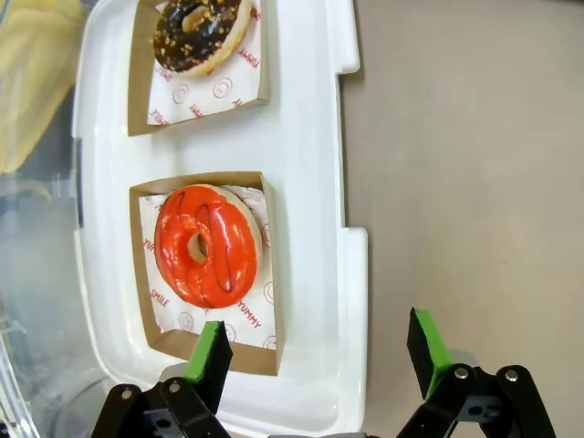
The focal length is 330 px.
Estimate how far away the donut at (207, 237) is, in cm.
23.8
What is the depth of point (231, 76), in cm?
24.4
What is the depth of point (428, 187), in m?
0.202
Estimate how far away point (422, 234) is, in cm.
20.6
